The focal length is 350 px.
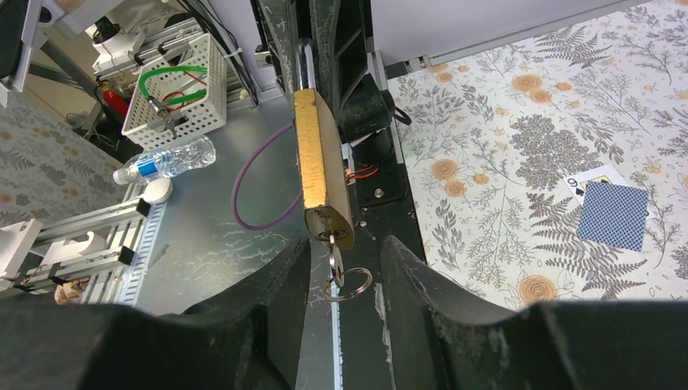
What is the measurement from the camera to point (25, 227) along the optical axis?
703 millimetres

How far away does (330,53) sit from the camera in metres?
0.171

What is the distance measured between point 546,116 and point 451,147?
148 millimetres

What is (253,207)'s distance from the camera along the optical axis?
1.992 feet

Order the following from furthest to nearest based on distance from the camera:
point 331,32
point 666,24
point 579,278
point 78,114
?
point 78,114, point 666,24, point 579,278, point 331,32

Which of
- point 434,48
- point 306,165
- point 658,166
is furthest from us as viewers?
point 434,48

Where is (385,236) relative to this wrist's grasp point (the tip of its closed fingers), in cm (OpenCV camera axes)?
(5.5, 3.4, 34.5)

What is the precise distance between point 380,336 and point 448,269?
11.8 centimetres

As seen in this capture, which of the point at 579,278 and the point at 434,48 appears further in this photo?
the point at 434,48

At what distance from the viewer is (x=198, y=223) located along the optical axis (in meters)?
0.626

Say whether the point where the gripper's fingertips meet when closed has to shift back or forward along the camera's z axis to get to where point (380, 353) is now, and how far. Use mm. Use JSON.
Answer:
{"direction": "forward", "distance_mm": 257}

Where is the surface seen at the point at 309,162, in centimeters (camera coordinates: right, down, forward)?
(-1.4, -1.3, 12.6)

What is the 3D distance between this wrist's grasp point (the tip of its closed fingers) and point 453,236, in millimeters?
348

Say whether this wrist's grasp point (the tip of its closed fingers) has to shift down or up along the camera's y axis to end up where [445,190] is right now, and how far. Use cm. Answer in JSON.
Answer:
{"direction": "up", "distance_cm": 3.1}

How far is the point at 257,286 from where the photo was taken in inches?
3.53

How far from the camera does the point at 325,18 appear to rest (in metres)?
0.170

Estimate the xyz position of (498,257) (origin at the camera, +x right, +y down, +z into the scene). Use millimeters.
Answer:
(186, 72, 431)

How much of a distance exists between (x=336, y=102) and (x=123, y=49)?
4.142 ft

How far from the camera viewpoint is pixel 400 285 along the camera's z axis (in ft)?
0.303

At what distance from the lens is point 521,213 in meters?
0.455

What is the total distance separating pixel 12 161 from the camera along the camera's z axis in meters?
1.638

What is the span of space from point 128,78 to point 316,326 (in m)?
1.208

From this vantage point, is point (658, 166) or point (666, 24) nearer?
point (658, 166)

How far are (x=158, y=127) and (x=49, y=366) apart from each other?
31.25 inches

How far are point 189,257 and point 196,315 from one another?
0.575 m

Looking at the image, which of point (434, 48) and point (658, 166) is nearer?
point (658, 166)

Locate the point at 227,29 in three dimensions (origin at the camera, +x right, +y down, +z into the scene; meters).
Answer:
(-0.239, -0.338, 0.696)
